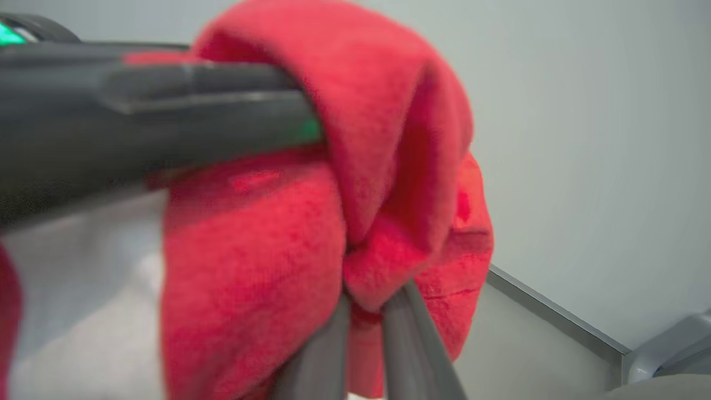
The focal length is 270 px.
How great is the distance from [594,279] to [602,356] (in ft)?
0.756

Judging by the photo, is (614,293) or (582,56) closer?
(582,56)

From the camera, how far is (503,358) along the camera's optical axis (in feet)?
1.968

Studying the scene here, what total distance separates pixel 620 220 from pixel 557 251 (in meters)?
0.127

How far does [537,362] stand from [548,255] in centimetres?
24.2

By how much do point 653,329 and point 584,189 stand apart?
0.323 meters

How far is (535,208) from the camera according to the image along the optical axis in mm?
575

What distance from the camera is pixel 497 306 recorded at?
711 mm

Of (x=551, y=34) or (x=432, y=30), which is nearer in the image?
(x=551, y=34)

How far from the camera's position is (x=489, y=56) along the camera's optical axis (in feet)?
1.684

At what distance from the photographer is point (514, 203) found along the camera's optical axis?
0.599 m

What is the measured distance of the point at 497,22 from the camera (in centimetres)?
47.9

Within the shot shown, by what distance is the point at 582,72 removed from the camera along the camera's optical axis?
1.425ft

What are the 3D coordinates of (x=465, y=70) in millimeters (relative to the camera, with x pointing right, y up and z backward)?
(223, 303, -552)

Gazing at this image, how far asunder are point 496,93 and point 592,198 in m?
0.271

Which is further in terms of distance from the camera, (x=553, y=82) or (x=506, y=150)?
(x=506, y=150)

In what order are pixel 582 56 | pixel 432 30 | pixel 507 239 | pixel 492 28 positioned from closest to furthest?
1. pixel 582 56
2. pixel 492 28
3. pixel 432 30
4. pixel 507 239

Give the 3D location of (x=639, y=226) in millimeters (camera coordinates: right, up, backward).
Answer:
(508, -14, -467)

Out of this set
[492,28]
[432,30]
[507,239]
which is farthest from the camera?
[507,239]

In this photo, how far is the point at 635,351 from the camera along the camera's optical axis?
21.57 inches

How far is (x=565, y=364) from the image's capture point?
0.596 meters

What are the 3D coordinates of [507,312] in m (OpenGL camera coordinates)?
(0.390, -0.241, -0.697)

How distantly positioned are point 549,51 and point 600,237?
359 mm
